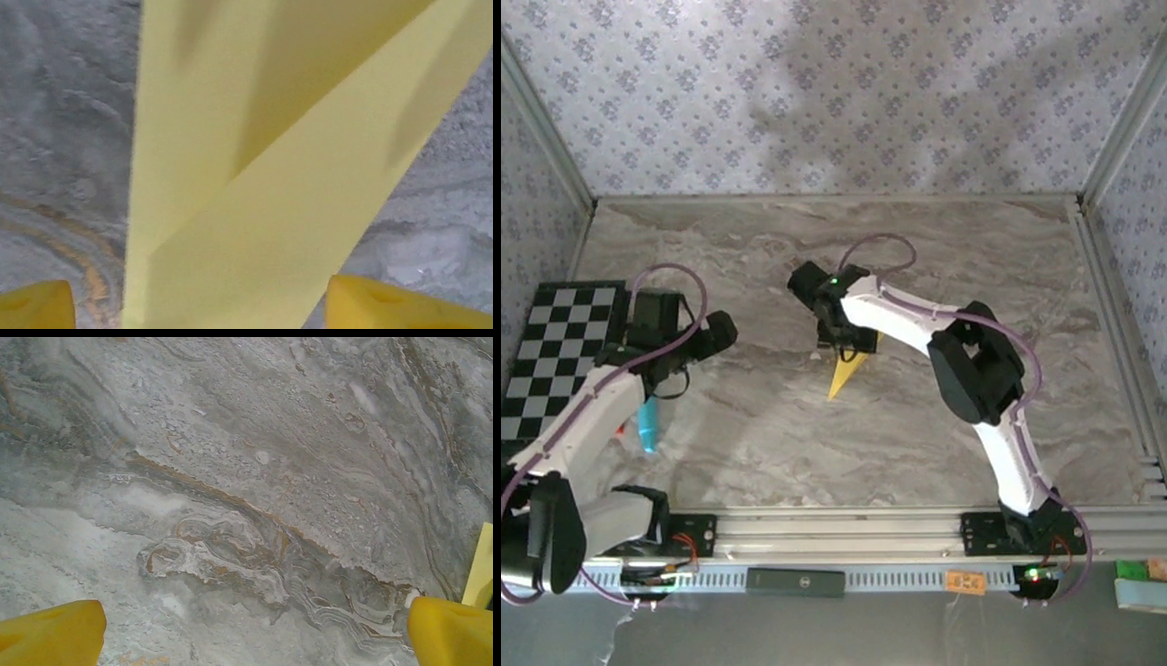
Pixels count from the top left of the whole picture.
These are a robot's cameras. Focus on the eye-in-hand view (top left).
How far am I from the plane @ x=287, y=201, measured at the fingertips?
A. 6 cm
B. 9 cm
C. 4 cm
C. 4 cm
